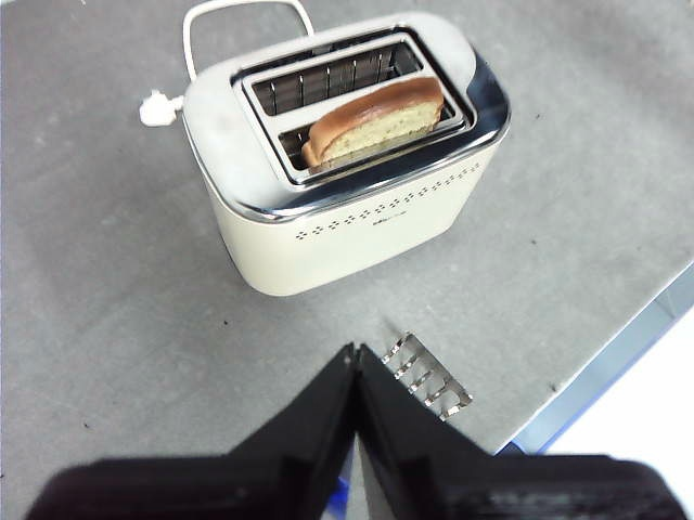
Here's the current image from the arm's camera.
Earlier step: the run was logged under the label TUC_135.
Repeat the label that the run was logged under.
The run was logged under the label TUC_135.
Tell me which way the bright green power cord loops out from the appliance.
The cord isn't bright green but white, and it loops out behind the appliance, towards the top of the picture.
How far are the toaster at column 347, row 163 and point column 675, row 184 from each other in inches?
18.9
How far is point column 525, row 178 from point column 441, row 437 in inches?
22.2
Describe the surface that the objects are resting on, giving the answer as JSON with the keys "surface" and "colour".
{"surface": "flat tabletop", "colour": "grey"}
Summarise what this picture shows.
A cream and silver toaster with a slice of bread in one slot stands on a grey table, with a small slotted metal piece nearby and a dark gripper in the foreground.
